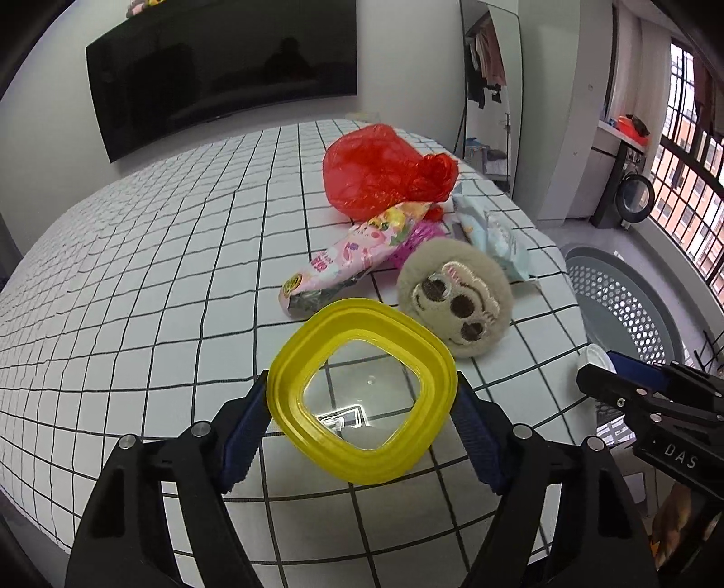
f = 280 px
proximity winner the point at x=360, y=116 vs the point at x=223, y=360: point at x=223, y=360
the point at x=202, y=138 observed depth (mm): 1079
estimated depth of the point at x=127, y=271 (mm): 238
